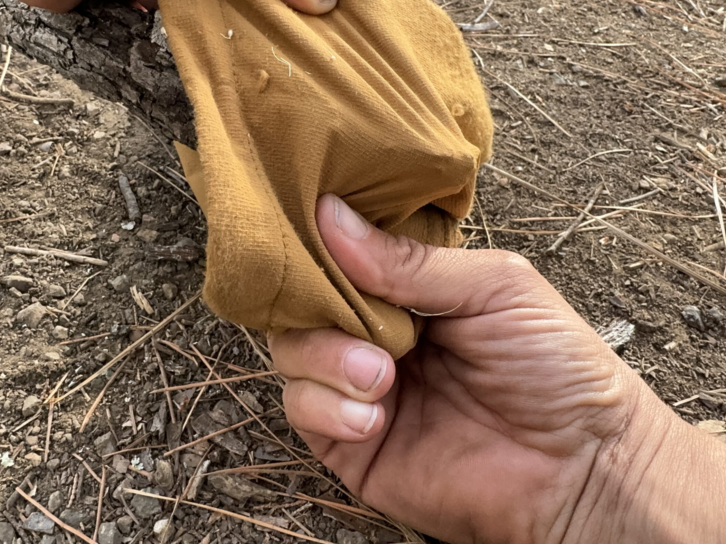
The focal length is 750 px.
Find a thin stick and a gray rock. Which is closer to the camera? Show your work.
Thin stick: pixel (133, 346), depth ~ 34.8 cm
Gray rock: pixel (239, 487), depth ~ 31.4 cm
Depths: 31.4 < 34.8
Closer to the camera: gray rock
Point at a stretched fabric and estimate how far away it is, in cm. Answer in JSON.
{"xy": [315, 125], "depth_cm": 26.7}
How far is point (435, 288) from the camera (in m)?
0.300
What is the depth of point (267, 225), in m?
0.254
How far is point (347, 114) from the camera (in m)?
0.272
